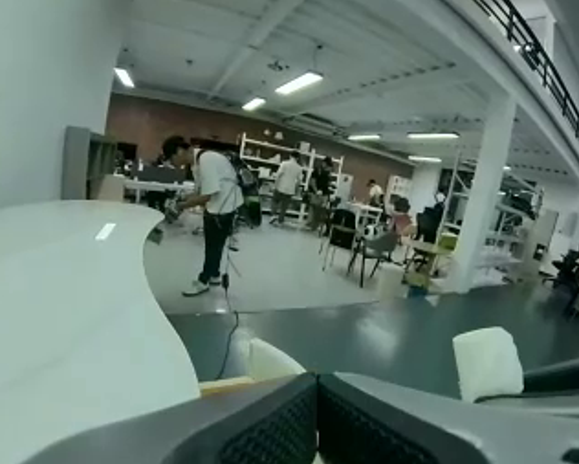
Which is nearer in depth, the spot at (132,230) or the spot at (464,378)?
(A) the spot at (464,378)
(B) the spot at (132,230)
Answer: (A) the spot at (464,378)
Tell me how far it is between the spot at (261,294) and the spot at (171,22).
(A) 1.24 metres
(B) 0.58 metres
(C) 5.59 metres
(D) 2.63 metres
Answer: (D) 2.63 metres
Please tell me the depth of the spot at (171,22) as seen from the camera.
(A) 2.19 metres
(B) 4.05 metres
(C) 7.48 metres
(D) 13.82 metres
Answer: (A) 2.19 metres
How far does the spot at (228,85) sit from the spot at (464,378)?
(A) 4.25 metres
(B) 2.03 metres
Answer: (A) 4.25 metres
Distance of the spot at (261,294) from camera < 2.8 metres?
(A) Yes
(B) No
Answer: (A) Yes
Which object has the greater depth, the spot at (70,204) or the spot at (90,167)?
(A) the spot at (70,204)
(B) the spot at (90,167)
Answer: (B) the spot at (90,167)
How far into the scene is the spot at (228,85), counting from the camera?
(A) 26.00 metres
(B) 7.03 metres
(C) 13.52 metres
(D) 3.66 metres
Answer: (D) 3.66 metres
